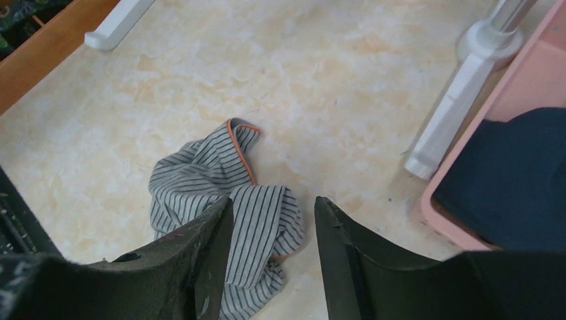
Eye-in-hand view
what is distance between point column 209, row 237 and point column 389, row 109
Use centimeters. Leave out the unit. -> 30.1
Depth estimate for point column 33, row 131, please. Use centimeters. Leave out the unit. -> 41.0
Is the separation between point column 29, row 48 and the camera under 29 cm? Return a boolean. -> false
